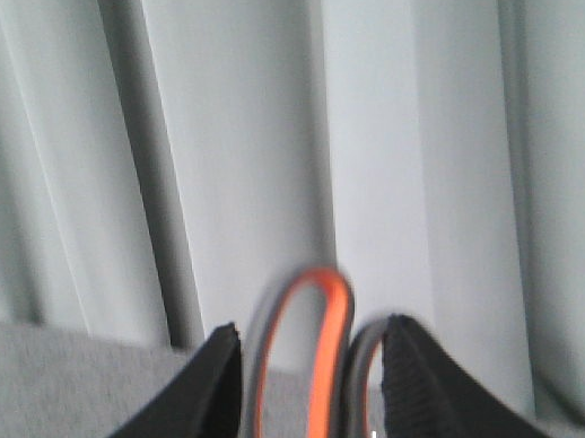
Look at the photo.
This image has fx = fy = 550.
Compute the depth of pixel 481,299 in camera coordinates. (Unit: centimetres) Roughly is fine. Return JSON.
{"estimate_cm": 34}
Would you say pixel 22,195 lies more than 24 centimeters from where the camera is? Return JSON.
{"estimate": true}
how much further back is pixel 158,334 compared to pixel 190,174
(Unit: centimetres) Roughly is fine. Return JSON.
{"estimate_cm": 8}
